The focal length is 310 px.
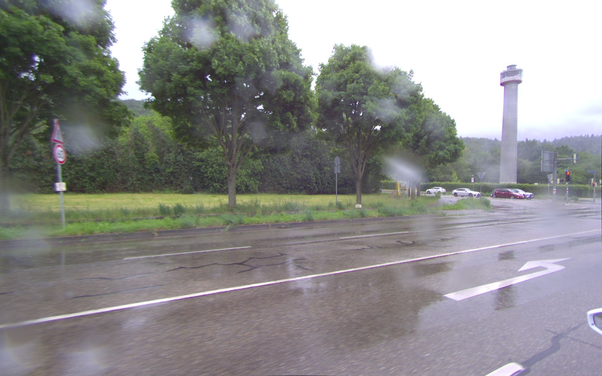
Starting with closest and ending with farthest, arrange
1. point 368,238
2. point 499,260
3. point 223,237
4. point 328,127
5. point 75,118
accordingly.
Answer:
point 499,260 → point 368,238 → point 223,237 → point 75,118 → point 328,127

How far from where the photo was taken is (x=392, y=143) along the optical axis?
24.3 metres

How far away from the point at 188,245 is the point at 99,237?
2600mm

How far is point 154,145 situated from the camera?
46775 mm

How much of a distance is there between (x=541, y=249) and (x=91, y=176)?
45052 millimetres

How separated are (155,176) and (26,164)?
45.2 ft

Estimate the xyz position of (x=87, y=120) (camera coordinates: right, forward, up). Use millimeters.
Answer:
(-9786, 14001, 3051)

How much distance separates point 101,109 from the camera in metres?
13.2

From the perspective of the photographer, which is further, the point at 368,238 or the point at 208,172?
the point at 208,172

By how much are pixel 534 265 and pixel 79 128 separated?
1825 cm

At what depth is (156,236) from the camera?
1013cm

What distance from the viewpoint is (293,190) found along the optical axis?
50.4 metres

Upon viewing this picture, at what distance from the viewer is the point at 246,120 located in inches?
729

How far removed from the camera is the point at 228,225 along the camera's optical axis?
439 inches

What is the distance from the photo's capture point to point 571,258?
6.71 metres

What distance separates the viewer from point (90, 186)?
3840 centimetres

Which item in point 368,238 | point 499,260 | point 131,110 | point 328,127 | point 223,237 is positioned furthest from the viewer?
point 328,127

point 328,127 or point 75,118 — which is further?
point 328,127

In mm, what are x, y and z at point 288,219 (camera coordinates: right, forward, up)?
(-609, 12747, -1149)

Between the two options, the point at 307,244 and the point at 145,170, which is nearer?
the point at 307,244

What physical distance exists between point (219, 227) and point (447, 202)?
61.8 ft

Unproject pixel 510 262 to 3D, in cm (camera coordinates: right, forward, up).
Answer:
(426, 635, -142)

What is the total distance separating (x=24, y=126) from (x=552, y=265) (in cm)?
1845
